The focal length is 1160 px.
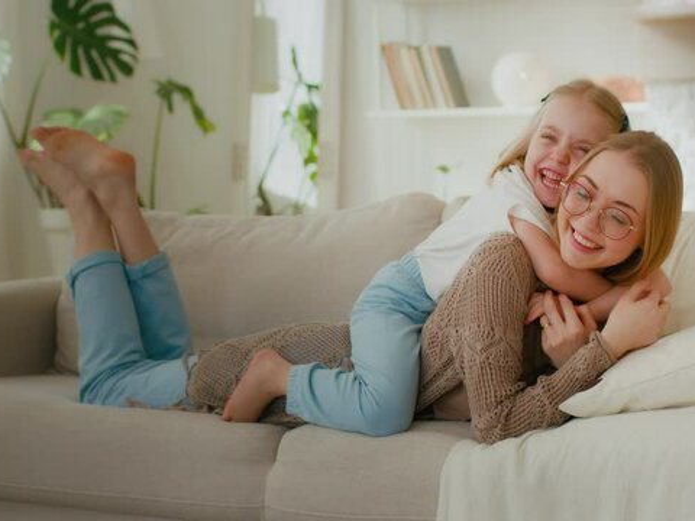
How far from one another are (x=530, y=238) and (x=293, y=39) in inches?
140

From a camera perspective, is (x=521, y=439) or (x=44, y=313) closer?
(x=521, y=439)

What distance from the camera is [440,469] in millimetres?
1736

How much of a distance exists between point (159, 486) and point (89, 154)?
807 mm

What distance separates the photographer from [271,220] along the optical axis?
2.66 meters

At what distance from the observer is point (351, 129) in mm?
5263

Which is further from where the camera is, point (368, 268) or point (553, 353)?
point (368, 268)

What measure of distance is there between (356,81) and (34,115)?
143cm

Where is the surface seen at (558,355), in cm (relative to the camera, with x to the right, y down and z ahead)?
(33, 15, 180)

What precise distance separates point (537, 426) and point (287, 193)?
143 inches

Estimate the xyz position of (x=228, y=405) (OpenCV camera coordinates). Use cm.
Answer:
(-21, 26, 204)

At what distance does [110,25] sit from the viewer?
476cm

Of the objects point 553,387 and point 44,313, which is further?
point 44,313

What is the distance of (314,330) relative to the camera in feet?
7.11

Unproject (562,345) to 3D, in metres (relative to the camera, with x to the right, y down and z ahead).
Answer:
(0.33, 0.13, 1.78)

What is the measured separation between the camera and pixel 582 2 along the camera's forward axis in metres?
4.87

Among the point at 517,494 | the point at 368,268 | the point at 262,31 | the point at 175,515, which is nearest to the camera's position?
the point at 517,494

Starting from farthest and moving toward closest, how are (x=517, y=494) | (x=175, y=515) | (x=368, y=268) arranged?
(x=368, y=268) → (x=175, y=515) → (x=517, y=494)

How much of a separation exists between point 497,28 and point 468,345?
3471mm

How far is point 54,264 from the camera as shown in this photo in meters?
4.28

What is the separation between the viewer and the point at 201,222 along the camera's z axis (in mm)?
2696

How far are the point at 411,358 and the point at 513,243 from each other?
0.26 metres

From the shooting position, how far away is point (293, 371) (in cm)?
199
